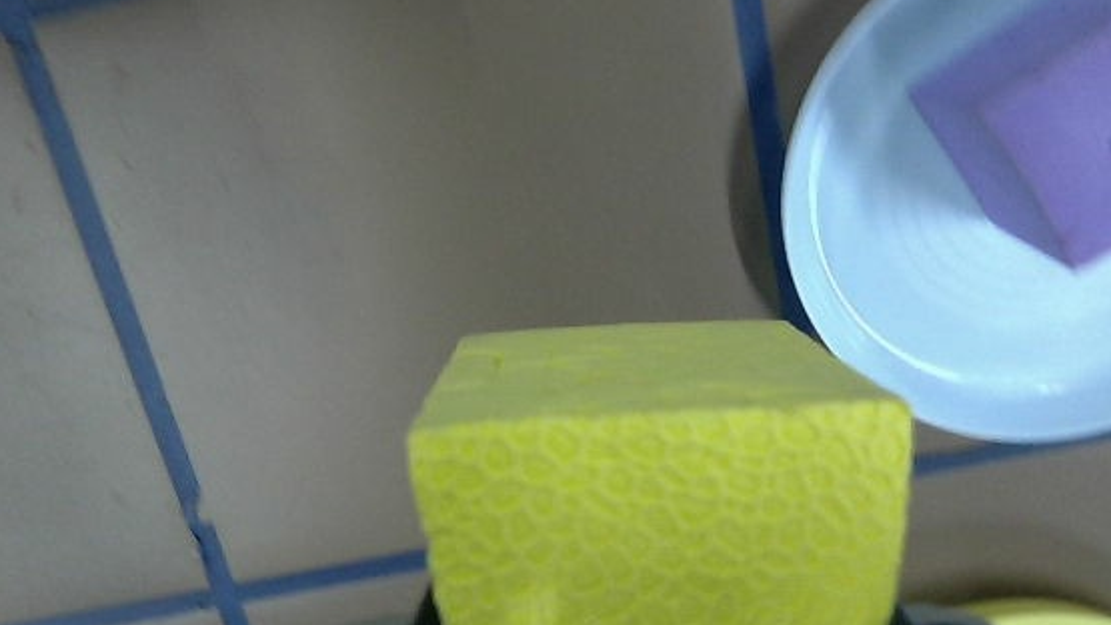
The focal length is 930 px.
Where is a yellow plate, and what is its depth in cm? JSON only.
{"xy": [1021, 623], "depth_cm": 37.8}
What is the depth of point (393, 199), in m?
0.330
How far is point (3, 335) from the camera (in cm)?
34.2
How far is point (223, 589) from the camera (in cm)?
39.1
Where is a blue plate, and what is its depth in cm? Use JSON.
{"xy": [899, 215], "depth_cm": 33.5}
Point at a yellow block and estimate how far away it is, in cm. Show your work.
Location: (661, 515)
Endpoints: (419, 512), (905, 512)
Size in pixels = 905 - 419 = 486 px
True size ≈ 6.1 cm
Depth = focal length · true size / size in pixels = 930 · 6.1 / 486 = 11.7 cm
